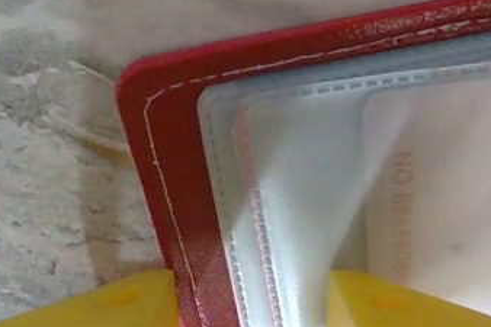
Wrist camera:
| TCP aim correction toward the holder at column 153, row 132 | 0.6 inches to the left, 1.2 inches up |
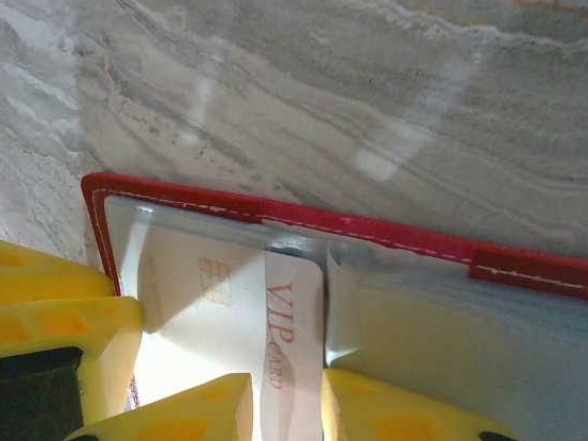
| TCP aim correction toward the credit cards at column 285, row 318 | 0.0 inches to the left, 0.6 inches up |
